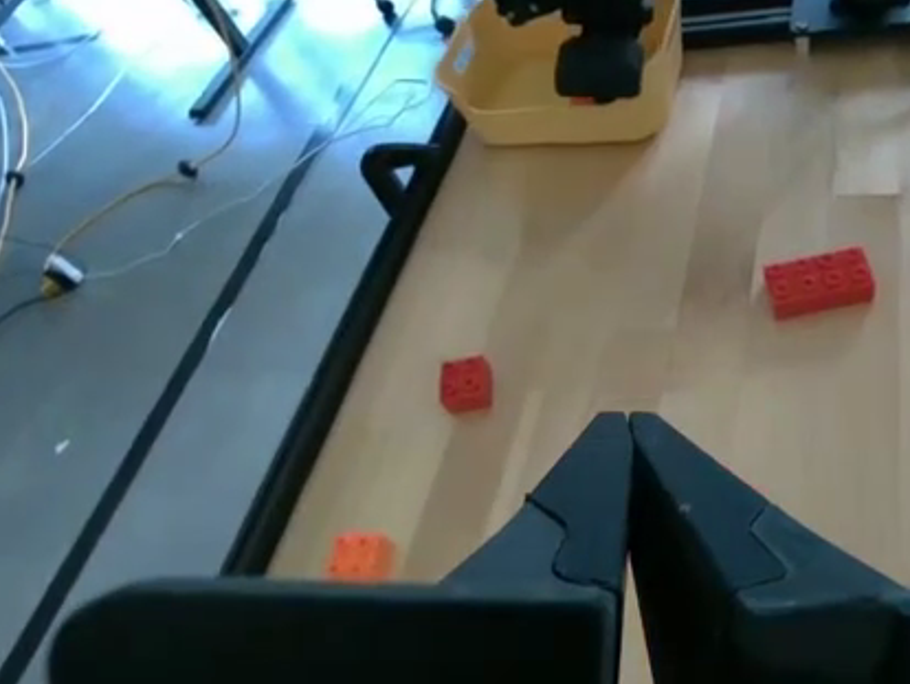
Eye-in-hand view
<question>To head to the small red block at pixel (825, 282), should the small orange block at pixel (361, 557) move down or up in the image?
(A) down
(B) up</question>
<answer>(B)</answer>
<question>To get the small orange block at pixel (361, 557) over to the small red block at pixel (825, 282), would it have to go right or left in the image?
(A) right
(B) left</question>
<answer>(A)</answer>
